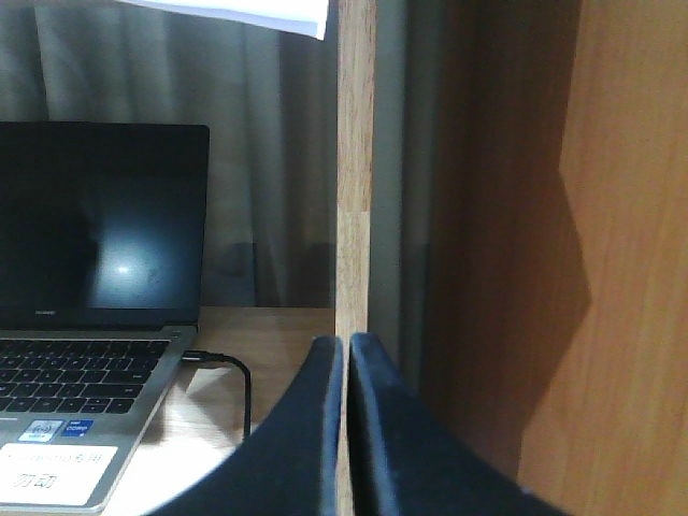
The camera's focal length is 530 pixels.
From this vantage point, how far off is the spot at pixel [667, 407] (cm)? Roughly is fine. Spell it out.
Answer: twenty-nine centimetres
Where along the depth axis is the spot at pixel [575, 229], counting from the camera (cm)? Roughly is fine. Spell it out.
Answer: thirty-five centimetres
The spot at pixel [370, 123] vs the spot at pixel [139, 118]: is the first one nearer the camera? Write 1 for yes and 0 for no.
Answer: 1
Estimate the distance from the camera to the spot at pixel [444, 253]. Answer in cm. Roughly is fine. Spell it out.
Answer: sixty-eight centimetres
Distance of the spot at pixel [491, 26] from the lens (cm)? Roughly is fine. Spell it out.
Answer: fifty-three centimetres
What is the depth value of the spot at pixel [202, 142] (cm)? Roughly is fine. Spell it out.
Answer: fifty-eight centimetres
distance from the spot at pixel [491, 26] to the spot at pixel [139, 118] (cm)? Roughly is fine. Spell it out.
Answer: forty centimetres
